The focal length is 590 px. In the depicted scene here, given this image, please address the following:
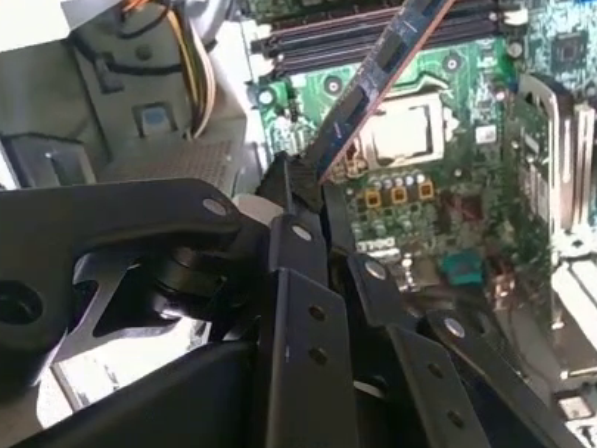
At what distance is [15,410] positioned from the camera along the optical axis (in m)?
0.067

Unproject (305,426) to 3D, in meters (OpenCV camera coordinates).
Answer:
(0.001, 0.024, 0.068)

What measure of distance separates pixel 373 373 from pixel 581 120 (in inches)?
13.21

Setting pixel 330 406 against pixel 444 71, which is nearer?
pixel 330 406

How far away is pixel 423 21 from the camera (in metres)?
0.148

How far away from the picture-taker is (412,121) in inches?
14.88

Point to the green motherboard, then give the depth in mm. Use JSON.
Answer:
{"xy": [521, 75], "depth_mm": 349}

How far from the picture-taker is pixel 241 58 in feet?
1.210

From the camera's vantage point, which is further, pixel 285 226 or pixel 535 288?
pixel 535 288

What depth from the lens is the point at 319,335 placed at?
3.39 inches

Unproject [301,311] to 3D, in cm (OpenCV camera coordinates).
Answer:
(0.0, 1.3, 8.9)

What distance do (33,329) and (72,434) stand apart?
13mm

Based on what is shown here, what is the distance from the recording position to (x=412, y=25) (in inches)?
5.94

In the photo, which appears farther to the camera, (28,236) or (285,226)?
(285,226)

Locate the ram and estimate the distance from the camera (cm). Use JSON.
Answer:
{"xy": [397, 61], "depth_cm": 15.1}

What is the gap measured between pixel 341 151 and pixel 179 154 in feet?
0.708

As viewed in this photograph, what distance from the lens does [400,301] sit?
0.388 ft

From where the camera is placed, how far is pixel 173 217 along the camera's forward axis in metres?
0.102

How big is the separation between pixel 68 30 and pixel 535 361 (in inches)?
12.12
